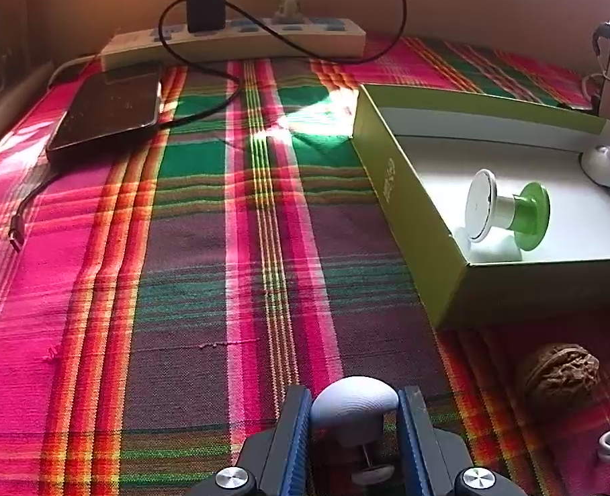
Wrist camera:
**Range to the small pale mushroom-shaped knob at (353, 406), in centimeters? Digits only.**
10.4

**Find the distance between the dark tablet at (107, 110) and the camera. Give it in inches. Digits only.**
9.9

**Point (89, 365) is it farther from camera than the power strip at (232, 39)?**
no

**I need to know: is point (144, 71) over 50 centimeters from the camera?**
no

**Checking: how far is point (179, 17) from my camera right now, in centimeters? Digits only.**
39.3

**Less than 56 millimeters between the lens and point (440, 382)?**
no

